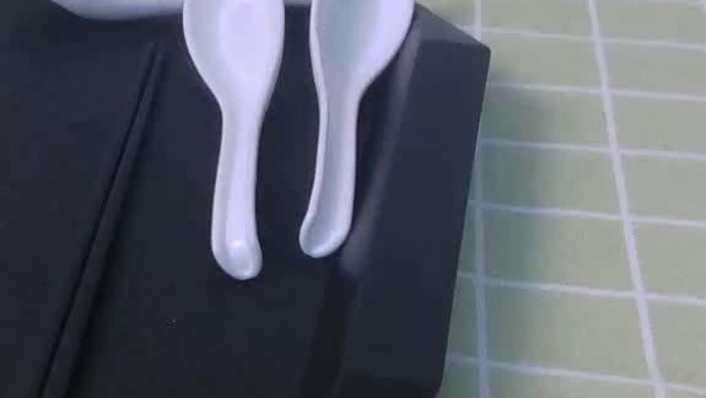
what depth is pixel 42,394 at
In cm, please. 29.4cm
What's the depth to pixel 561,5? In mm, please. 497mm
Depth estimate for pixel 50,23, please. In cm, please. 45.1cm
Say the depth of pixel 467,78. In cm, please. 39.4cm
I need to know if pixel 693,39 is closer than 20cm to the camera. No
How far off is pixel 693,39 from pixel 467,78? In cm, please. 13.0cm
